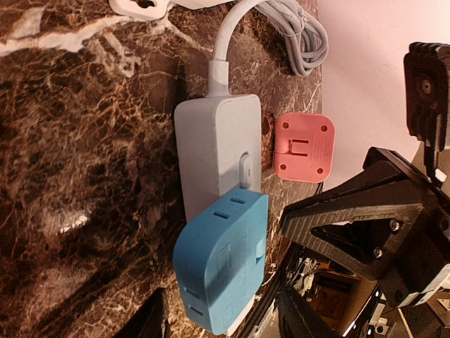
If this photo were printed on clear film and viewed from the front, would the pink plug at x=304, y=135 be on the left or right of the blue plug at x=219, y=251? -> Right
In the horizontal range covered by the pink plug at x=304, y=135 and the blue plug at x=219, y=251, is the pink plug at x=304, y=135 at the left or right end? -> Right
